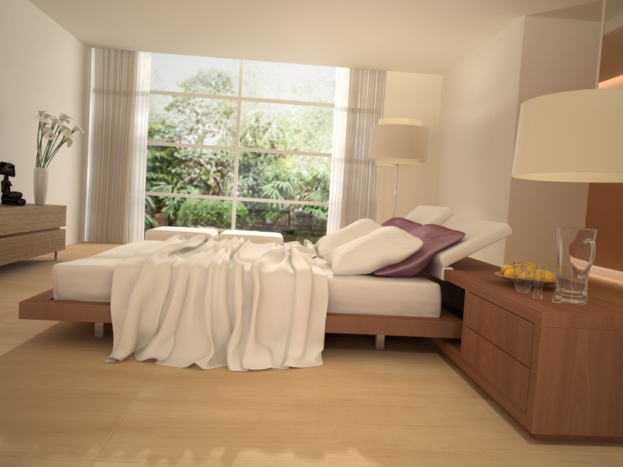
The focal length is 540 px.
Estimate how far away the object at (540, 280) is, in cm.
242.5
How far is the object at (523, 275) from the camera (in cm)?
258.0
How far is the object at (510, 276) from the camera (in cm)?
282.4
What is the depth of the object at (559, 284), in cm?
233.9
